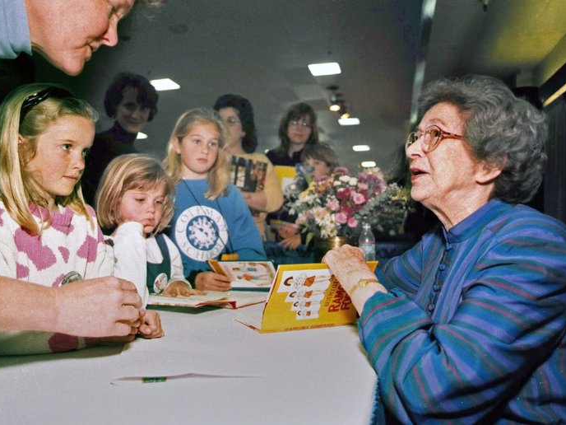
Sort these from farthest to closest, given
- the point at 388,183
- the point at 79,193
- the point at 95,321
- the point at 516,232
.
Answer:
the point at 388,183, the point at 79,193, the point at 516,232, the point at 95,321

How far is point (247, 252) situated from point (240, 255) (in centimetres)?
6

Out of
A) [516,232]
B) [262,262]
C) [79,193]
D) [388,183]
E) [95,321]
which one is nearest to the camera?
[95,321]

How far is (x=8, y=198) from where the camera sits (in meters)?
1.07

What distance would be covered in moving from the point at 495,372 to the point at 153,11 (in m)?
2.17

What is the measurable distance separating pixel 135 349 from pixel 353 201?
4.87ft

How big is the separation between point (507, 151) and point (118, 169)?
54.5 inches

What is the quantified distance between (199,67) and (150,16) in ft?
1.16

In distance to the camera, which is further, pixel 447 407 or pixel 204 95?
pixel 204 95

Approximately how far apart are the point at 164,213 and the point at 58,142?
88 centimetres

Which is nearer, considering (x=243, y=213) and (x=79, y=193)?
(x=79, y=193)

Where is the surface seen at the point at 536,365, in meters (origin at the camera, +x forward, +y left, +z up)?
(0.89, -0.47, -0.28)

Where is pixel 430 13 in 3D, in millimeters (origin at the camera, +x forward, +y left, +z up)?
(3122, -967, 1303)

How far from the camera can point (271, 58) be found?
276 cm

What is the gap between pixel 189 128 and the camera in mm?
2370

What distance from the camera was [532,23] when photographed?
11.9 ft

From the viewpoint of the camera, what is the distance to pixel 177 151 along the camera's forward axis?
90.1 inches

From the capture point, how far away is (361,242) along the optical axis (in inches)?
92.7

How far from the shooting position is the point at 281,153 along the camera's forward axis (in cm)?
285

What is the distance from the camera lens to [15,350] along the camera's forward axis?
3.20 ft

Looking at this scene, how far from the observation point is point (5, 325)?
0.68 meters

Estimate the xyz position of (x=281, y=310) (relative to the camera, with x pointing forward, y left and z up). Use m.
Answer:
(1.20, 0.00, -0.25)

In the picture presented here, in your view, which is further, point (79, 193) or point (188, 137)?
point (188, 137)
